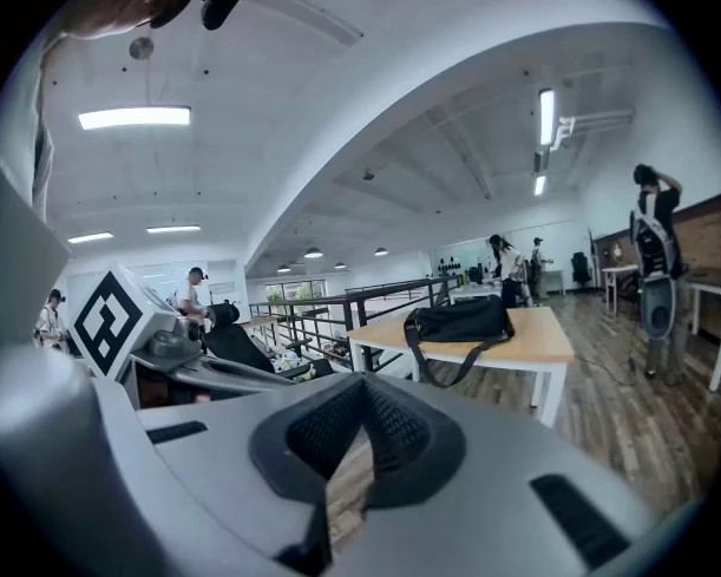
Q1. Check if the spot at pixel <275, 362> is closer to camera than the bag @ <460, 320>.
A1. no

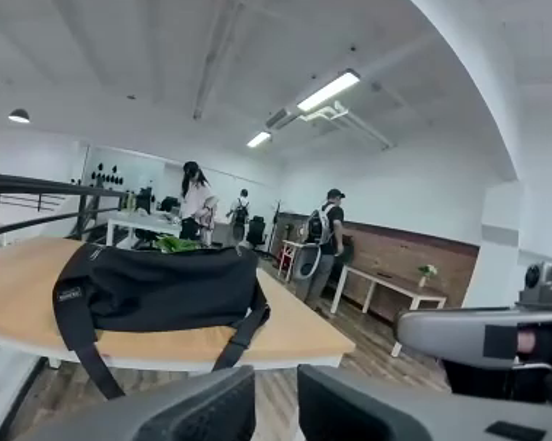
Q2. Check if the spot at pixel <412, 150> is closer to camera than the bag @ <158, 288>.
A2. no

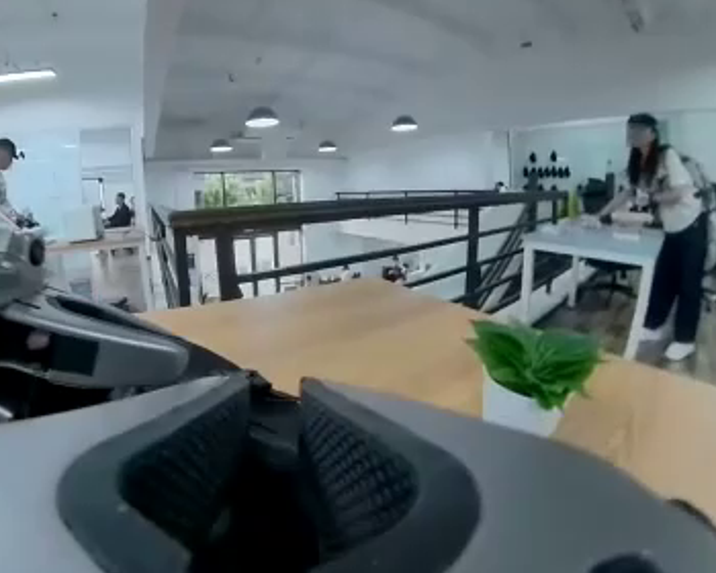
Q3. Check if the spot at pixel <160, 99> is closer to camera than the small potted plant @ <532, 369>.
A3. no

